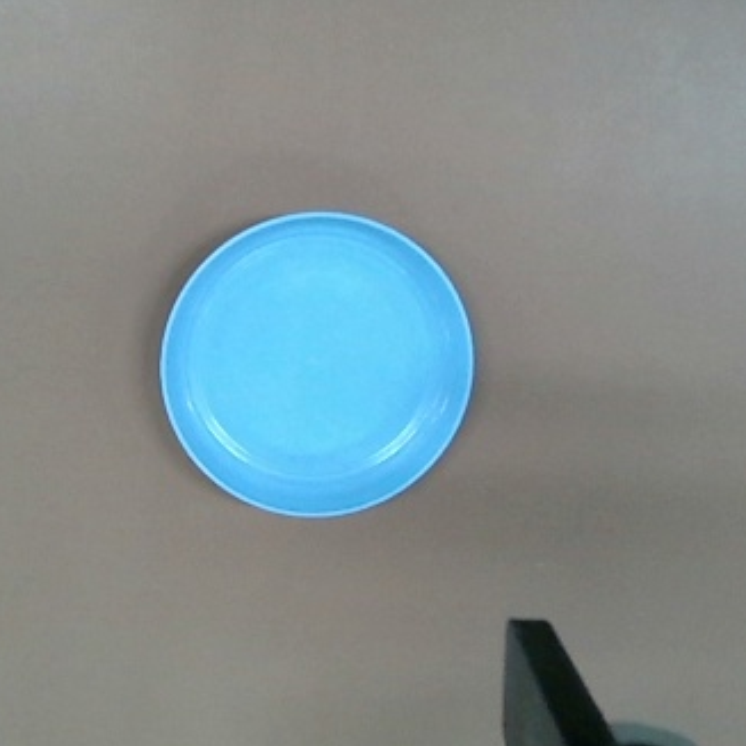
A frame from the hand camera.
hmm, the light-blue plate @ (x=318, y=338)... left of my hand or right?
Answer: right
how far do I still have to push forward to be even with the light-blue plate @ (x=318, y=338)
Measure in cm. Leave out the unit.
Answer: 40.9
